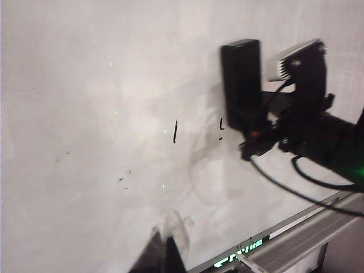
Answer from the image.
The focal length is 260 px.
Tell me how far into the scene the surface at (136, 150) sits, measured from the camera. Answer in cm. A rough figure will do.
Roughly 33 cm.
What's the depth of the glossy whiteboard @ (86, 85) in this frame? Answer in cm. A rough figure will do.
Around 27 cm.
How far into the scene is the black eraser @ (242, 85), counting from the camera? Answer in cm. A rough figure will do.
It's about 36 cm away.
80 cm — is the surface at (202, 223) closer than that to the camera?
Yes.
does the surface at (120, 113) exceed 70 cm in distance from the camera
No.
